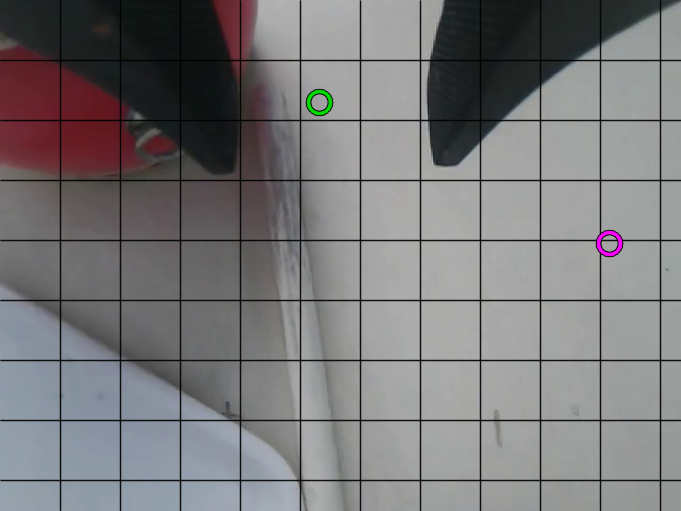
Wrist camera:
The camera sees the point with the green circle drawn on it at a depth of 23.5 cm.
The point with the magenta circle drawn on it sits 22.7 cm from the camera.
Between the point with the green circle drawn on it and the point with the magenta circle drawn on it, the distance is 14.0 cm.
